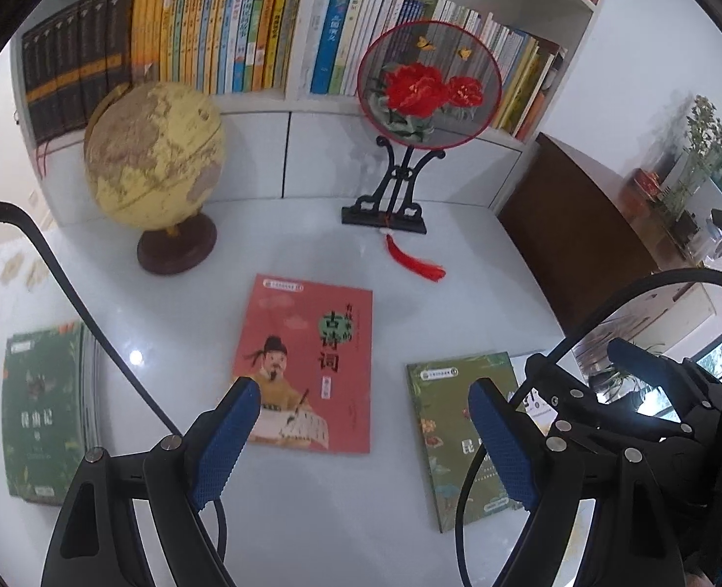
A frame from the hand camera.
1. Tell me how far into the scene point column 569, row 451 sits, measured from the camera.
Its depth is about 2.4in.
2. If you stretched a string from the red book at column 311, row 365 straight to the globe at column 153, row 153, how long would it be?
That's roughly 11.7in.
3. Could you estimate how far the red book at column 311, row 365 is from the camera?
That's 13.9in.
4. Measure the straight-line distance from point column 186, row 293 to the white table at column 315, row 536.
Just about 13.7in.
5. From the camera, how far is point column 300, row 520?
9.7in from the camera.
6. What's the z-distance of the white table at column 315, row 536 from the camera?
Roughly 9.3in from the viewpoint.
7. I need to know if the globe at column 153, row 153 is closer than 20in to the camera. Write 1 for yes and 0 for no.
1
